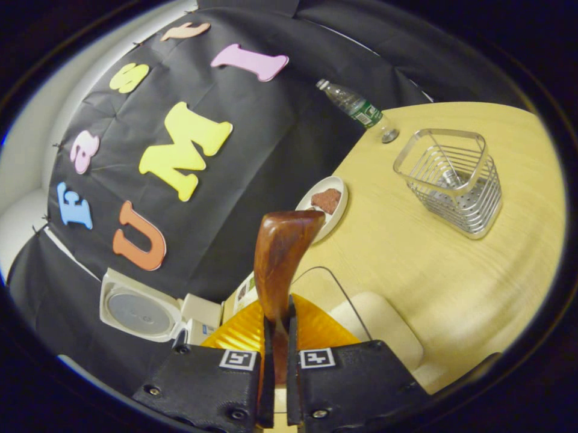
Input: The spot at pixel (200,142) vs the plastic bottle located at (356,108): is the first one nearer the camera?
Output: no
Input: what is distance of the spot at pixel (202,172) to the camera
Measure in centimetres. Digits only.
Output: 64.5
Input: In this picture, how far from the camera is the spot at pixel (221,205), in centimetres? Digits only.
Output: 68.5
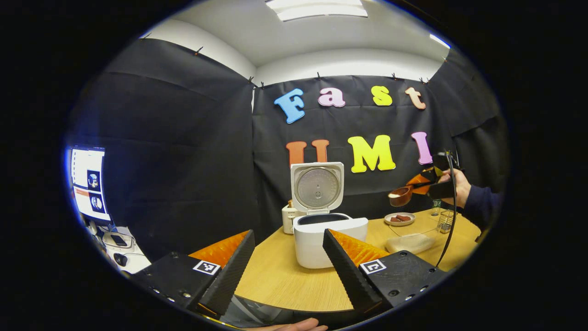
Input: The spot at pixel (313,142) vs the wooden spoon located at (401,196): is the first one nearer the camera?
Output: no
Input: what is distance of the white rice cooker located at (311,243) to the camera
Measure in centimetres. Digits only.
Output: 36.7
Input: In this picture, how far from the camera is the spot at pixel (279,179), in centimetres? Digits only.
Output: 111.4
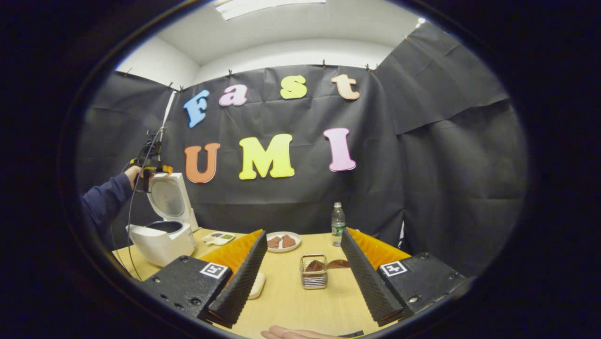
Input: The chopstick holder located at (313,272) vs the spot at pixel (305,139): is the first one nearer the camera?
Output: yes
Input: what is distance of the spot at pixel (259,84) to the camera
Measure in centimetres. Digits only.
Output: 96.9
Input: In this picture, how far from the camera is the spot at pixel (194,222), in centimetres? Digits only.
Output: 74.0
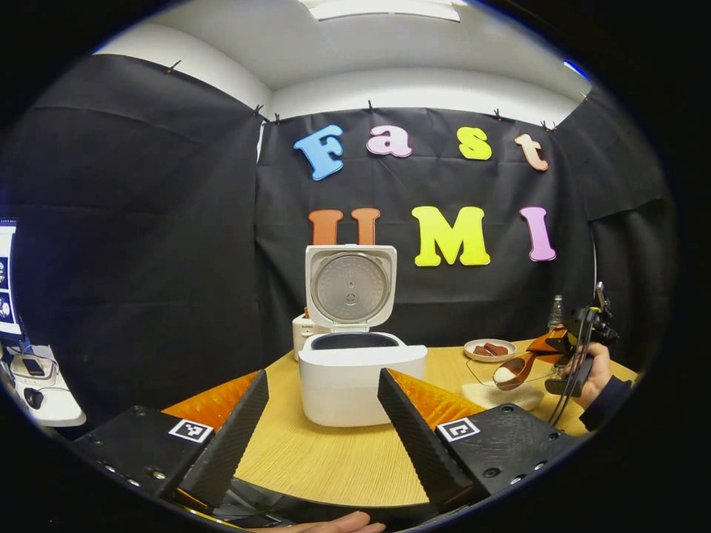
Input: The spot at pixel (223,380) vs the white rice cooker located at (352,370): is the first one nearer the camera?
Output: no
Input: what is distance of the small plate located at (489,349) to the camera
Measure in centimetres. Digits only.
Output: 75.1
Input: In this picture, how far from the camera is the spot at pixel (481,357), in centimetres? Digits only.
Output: 67.3
